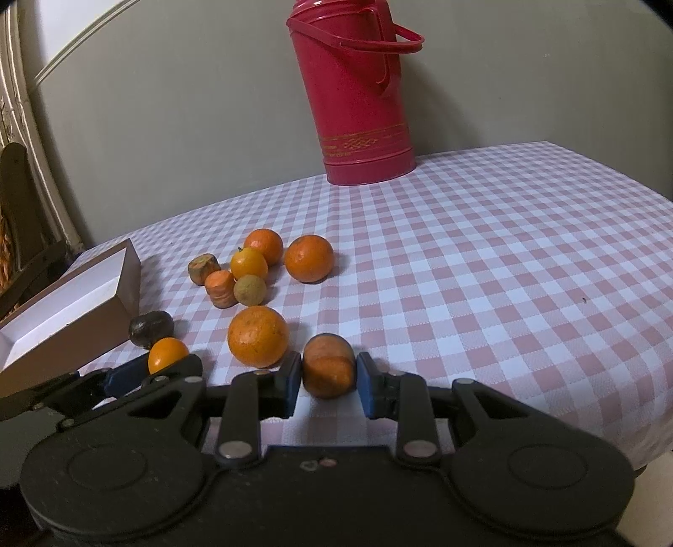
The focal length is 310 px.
pixel (344, 78) camera range = 364mm
Distance (pixel (403, 272), pixel (59, 313)) = 493mm
pixel (462, 201) distance to camera = 328mm
pixel (282, 171)/pixel (59, 313) farther from lens = pixel (282, 171)
farthest of pixel (268, 131) and pixel (403, 272) = pixel (268, 131)
pixel (376, 282) distance from lens = 240mm
